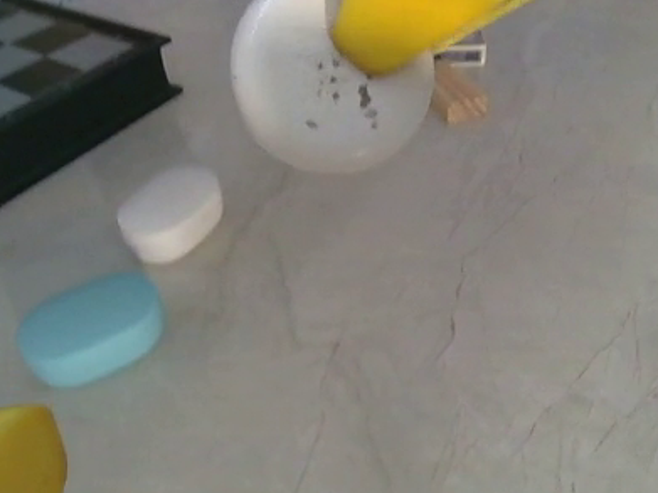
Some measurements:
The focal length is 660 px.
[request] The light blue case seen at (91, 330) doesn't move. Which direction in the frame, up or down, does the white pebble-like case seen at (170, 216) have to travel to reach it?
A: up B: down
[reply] B
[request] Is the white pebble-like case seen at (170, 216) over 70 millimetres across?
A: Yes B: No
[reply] B
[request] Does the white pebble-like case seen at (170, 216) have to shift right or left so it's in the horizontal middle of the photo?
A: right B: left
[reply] A
